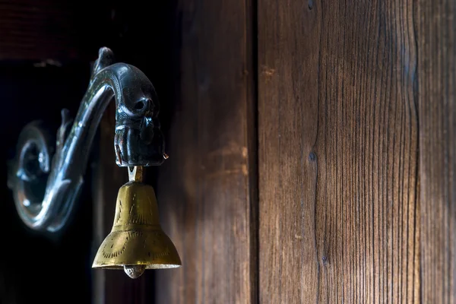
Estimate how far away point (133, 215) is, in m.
0.838
